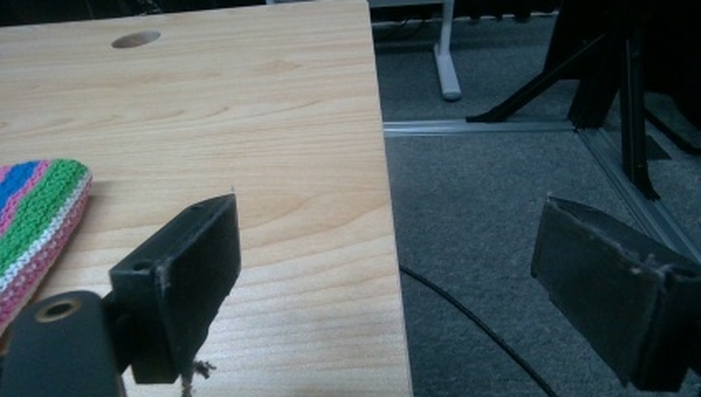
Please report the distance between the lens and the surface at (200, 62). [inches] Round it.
13 inches.
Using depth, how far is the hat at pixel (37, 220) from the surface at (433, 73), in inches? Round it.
63 inches.
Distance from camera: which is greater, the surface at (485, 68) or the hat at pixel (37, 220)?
The surface at (485, 68).
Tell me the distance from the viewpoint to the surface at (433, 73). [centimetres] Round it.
156 centimetres.
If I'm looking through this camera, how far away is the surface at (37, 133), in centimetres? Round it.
25 centimetres.
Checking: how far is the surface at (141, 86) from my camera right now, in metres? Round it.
0.30 metres.
